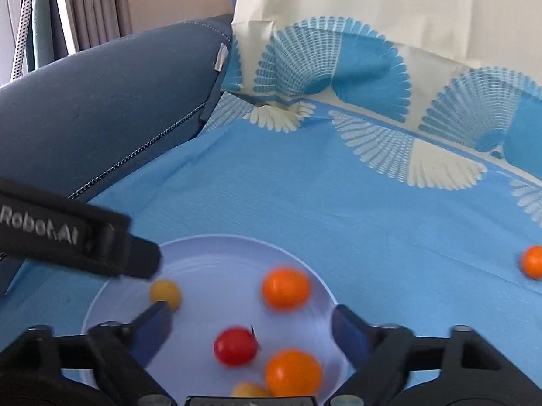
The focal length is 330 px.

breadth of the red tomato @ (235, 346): 0.031 meters
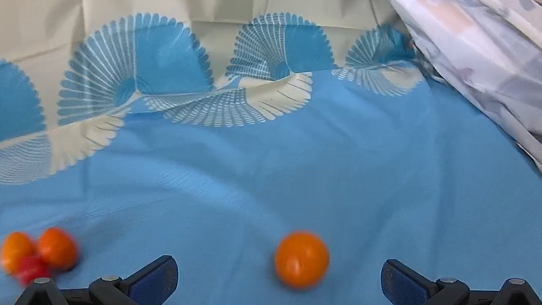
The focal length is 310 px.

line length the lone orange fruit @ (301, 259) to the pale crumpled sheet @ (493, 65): 0.520 meters
